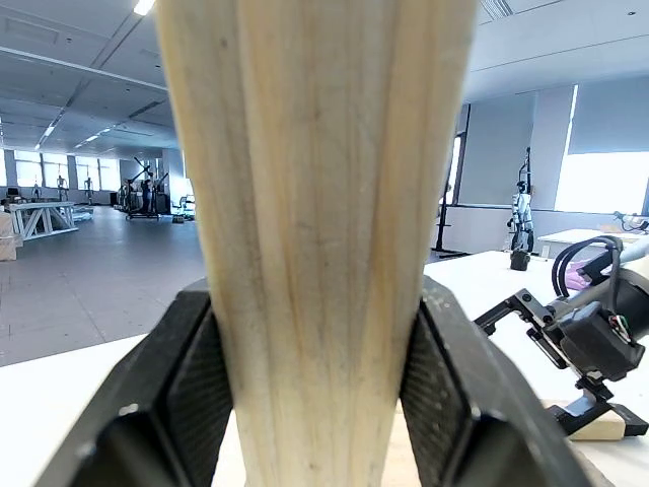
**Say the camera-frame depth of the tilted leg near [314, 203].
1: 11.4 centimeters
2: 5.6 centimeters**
2

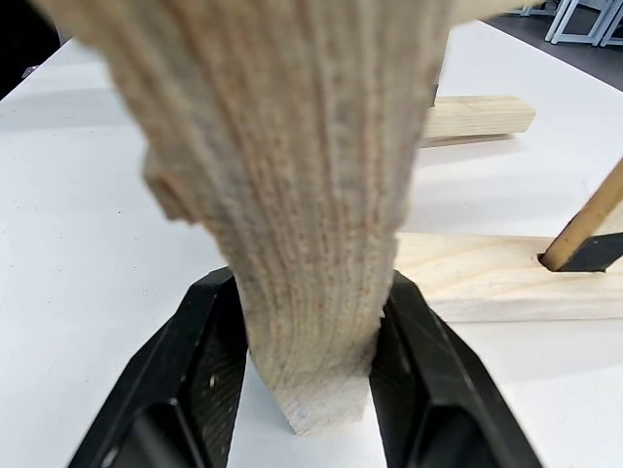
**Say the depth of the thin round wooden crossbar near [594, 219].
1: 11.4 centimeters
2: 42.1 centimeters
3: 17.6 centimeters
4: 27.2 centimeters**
1

